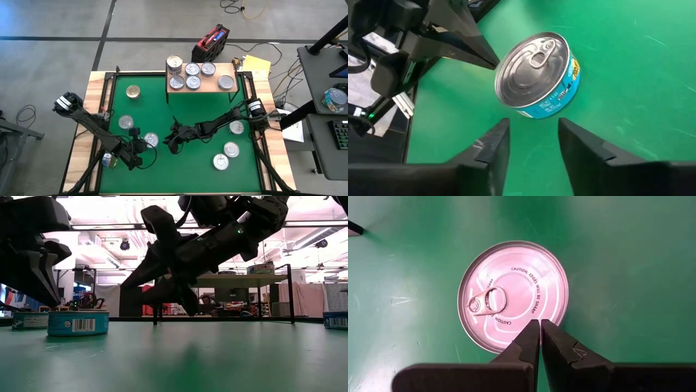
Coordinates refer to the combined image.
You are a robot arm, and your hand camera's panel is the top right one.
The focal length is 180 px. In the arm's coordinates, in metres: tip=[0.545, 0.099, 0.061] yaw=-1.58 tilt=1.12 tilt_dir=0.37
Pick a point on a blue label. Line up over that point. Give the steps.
Blue label: at (557, 101)
Where the gripper would land: (574, 151)
Gap right in the picture ≈ 0.000 m
Gap up in the picture ≈ 0.038 m
Picture right, in the arm's axes = (cos(yaw), sin(yaw)) = (cos(-1.58), sin(-1.58)) = (-0.009, -1.000)
Picture up, in the arm's axes = (-sin(yaw), cos(yaw)) = (1.000, -0.009)
Move = gap right × picture right + gap up × picture up = 0.000 × (-0.009, -1.000) + 0.038 × (1.000, -0.009) = (0.038, 0.000) m
Target = tip + move = (0.545, 0.099) + (0.038, 0.000) = (0.583, 0.099) m
Distance to move = √(0.038² + 0.000²) = 0.038 m
Lined up before the move (within 0.02 m)? 0.038 ≥ 0.02, so no
